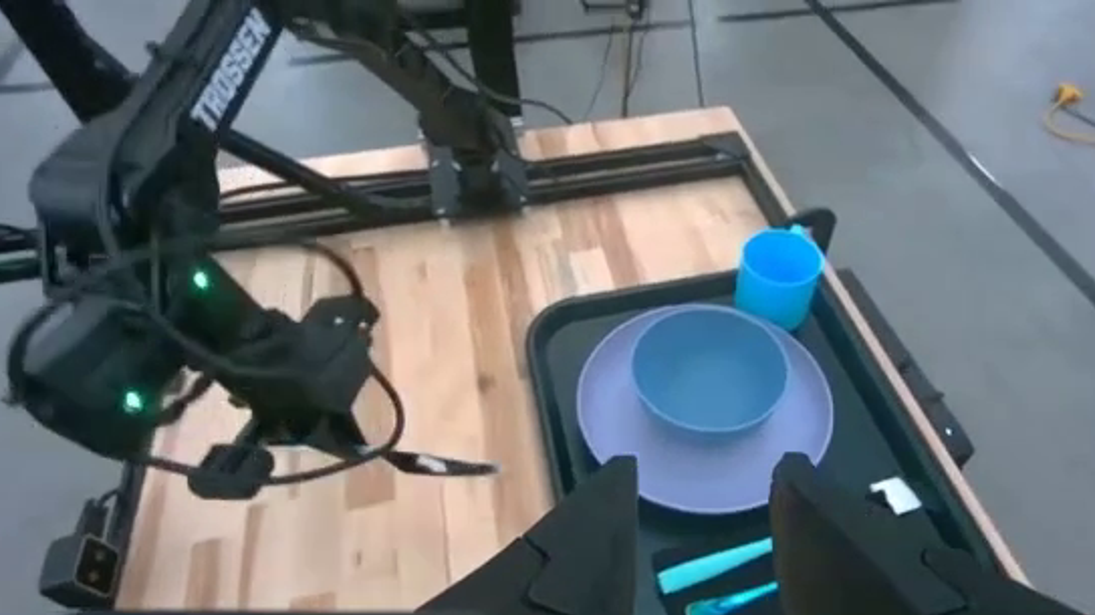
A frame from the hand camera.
- The blue bowl at 708,363 — how wide is it in reality in meters? Format: JSON
- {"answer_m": 0.148}
- Give an estimate of the distance between the teal handle at 690,573 and the lavender plate at 704,476. Give it in meters. Format: JSON
- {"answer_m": 0.096}
